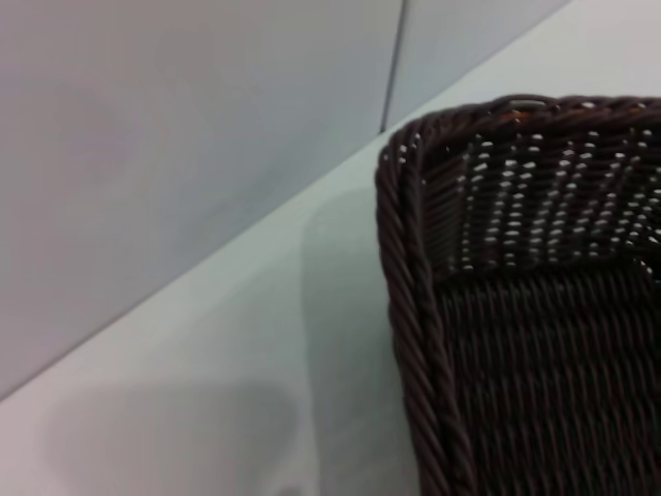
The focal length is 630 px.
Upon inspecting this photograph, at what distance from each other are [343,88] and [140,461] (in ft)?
0.69

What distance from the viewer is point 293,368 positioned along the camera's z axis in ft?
1.08

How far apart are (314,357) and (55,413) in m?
0.13

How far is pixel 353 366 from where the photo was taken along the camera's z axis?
0.33 m

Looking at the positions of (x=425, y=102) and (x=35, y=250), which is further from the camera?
(x=425, y=102)

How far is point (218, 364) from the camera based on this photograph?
32.7 centimetres

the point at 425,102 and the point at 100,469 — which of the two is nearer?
the point at 100,469

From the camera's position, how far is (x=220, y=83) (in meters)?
0.26

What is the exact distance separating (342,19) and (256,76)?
0.161 ft

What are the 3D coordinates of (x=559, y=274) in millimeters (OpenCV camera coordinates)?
(137, 14, 368)

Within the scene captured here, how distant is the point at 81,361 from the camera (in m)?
0.32

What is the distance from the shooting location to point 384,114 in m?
0.38

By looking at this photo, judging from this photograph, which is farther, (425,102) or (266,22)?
(425,102)

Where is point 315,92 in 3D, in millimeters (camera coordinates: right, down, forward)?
(-4, -78, 312)

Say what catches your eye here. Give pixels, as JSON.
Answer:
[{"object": "basket", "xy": [536, 351]}]

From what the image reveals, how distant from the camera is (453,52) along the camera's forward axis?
0.39 metres

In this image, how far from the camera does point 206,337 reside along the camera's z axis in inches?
13.17

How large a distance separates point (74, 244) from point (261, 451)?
0.13 m
